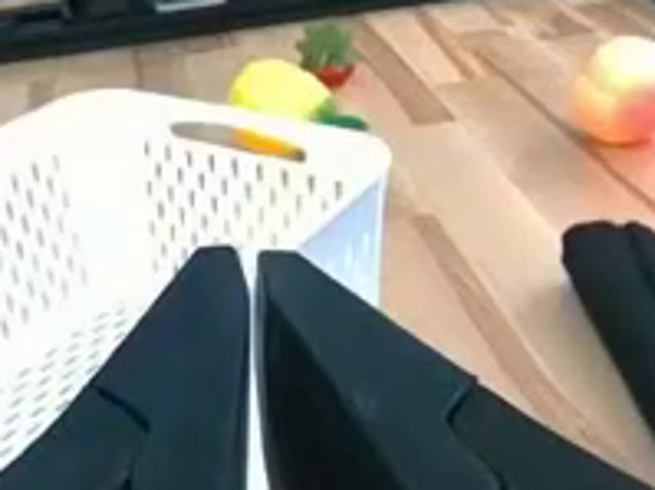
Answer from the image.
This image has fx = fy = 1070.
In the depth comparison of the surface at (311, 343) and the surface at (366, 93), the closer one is the surface at (311, 343).
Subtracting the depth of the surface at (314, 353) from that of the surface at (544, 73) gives 545 mm.
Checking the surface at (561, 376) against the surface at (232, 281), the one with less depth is the surface at (232, 281).
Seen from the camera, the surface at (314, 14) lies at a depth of 756 mm.
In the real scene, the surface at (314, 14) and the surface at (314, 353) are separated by 691 mm, point to point.
